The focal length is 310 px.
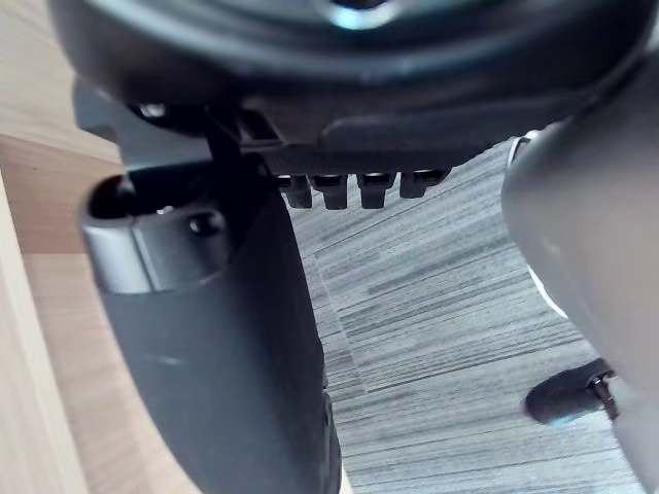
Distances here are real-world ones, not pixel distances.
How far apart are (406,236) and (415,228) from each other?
23 mm

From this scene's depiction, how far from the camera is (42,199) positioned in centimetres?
41.3

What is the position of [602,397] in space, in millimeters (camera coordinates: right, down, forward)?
(409, 226, 469)

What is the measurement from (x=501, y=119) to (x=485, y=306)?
576mm

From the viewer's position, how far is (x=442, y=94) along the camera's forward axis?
4.4cm

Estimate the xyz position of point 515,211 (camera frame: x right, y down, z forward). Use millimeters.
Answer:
(47, -10, 82)

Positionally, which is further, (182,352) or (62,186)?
(62,186)

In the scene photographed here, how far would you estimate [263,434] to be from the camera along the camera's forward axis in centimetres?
6.3

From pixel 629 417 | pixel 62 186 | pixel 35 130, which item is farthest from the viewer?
pixel 62 186

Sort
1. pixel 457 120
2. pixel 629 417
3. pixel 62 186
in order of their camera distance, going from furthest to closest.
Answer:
pixel 62 186 → pixel 629 417 → pixel 457 120

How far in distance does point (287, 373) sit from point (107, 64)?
57 mm

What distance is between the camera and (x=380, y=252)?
0.63 meters

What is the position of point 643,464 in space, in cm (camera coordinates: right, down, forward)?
(9.9, 6.9, 9.6)

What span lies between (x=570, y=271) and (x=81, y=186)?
57.7 cm

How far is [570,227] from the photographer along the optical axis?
0.07 m

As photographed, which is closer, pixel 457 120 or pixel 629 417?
pixel 457 120

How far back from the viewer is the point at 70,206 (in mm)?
455

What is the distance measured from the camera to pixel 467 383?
0.57 m

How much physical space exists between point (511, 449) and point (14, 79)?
85.2cm

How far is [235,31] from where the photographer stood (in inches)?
1.40

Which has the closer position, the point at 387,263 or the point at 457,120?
the point at 457,120

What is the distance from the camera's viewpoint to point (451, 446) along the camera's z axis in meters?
0.58

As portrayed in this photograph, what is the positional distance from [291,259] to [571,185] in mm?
61
